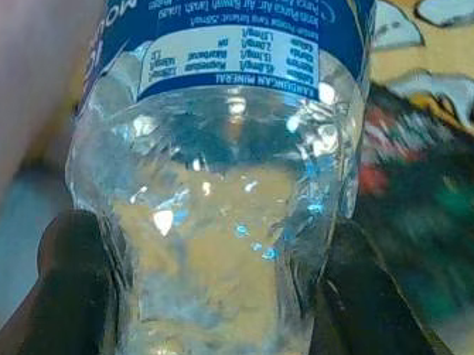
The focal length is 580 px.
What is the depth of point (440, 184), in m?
0.301
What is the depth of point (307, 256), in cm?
8.9
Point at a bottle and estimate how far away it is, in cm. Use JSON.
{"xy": [212, 159], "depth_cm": 9.1}
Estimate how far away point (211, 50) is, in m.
0.094
